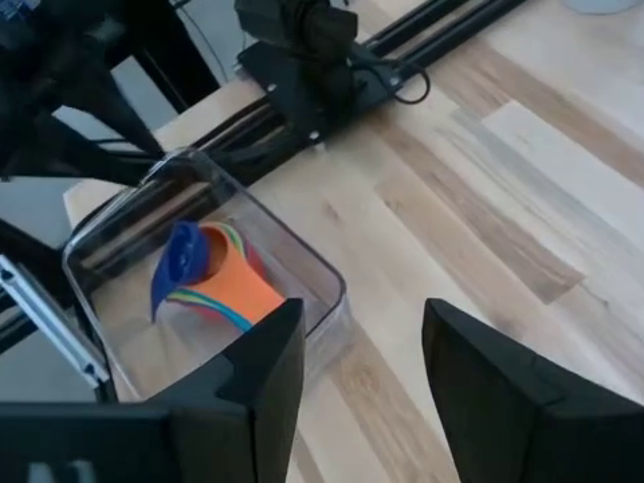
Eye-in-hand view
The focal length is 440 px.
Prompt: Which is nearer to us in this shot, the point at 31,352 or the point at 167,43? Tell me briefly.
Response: The point at 31,352 is closer.

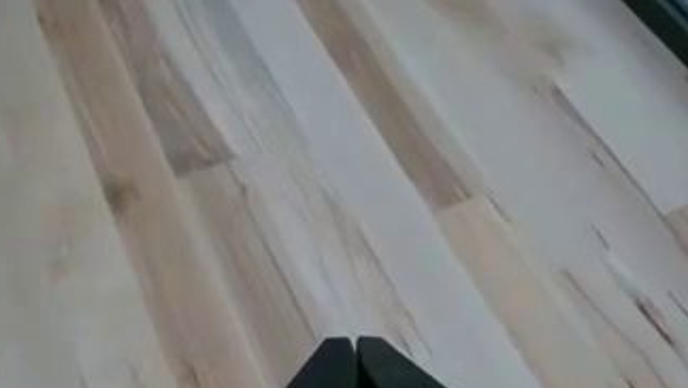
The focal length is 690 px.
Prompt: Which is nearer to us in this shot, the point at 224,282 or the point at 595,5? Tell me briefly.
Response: The point at 224,282 is closer.

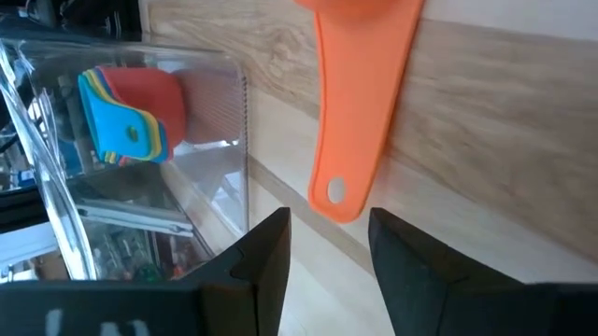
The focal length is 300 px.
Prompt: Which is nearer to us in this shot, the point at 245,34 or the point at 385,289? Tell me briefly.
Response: The point at 385,289 is closer.

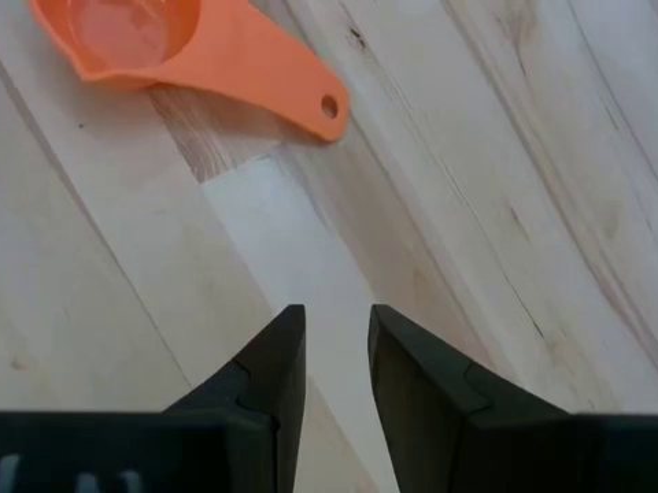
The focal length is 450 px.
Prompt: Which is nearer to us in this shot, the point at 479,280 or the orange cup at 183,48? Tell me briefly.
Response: The orange cup at 183,48 is closer.

